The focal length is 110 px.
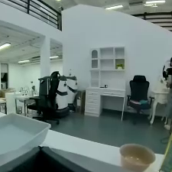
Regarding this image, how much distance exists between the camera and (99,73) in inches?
137.67

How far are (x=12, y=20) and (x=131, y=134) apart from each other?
147.22 inches

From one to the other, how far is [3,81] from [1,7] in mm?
5191

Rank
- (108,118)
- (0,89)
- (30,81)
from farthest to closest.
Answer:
(30,81) > (0,89) > (108,118)

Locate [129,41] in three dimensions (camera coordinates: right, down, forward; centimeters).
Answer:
(126.7, -122.2, 329.2)

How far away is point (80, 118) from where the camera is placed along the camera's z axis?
3012 mm

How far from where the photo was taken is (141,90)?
314.3cm

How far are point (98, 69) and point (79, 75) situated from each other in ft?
2.05

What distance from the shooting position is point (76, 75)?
12.434 ft

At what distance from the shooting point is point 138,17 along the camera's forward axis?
4.52 m

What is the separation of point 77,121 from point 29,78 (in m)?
5.63

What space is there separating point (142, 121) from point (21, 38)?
474.6cm

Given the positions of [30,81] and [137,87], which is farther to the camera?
[30,81]

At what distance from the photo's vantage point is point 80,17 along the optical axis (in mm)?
3668

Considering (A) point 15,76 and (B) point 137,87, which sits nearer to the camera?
(B) point 137,87

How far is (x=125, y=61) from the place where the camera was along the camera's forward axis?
3.28m

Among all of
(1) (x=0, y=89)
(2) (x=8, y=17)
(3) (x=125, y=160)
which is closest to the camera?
(3) (x=125, y=160)

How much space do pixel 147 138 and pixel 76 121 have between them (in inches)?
61.27

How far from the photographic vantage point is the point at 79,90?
3745 millimetres

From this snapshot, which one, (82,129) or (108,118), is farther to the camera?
(108,118)

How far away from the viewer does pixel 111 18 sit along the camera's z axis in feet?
11.12

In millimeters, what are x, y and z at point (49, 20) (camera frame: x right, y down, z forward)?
(-1155, -2364, 3655)

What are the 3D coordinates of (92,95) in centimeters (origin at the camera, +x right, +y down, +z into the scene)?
(18.7, 24.3, 318.0)
